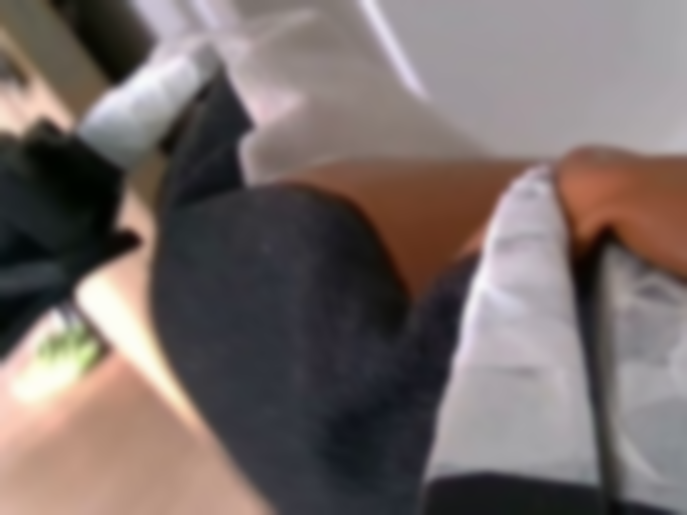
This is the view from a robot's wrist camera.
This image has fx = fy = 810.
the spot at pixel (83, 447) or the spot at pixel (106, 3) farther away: spot at pixel (83, 447)
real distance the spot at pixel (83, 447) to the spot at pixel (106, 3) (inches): 66.0
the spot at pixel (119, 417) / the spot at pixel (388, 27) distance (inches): 68.9
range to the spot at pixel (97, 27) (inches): 29.0
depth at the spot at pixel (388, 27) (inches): 26.3
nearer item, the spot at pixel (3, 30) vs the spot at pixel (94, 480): spot at pixel (3, 30)
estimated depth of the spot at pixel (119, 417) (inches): 86.8
